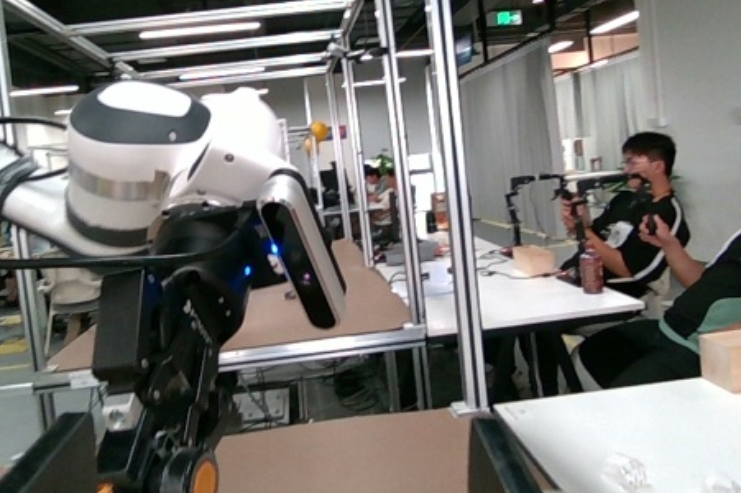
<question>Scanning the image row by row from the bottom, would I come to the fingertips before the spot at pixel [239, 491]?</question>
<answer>No.</answer>
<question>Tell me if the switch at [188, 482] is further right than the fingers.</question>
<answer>no</answer>
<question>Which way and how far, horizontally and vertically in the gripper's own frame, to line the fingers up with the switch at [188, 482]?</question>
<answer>Move 87 mm left and 172 mm down.</answer>
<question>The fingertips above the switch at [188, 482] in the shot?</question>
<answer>Yes.</answer>
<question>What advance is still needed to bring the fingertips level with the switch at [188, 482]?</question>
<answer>265 mm from the fingertips.</answer>
